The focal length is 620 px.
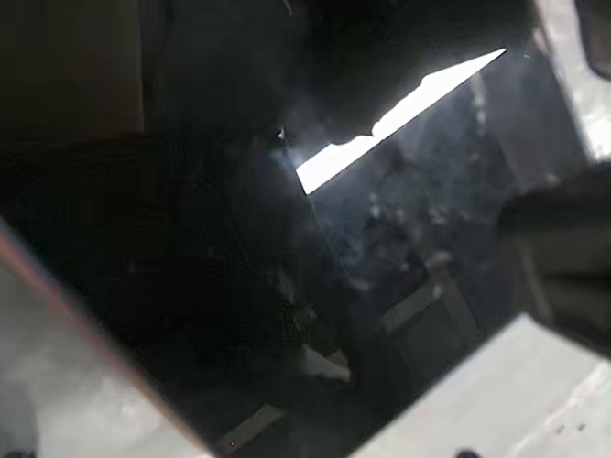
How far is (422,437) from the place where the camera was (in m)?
0.141

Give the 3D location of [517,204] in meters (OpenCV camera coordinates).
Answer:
(0.019, -0.002, 0.059)

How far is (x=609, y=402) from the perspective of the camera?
0.543 ft

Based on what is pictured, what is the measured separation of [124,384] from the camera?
10.3cm

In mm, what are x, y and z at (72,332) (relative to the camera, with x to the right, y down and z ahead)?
(-36, 14, 94)

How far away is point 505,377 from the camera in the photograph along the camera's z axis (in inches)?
5.68

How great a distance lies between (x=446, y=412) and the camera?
0.462 feet

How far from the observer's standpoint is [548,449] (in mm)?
163

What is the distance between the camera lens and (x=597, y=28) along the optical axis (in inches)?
3.15

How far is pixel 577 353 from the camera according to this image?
0.152 m

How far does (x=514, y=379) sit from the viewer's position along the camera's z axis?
0.146m
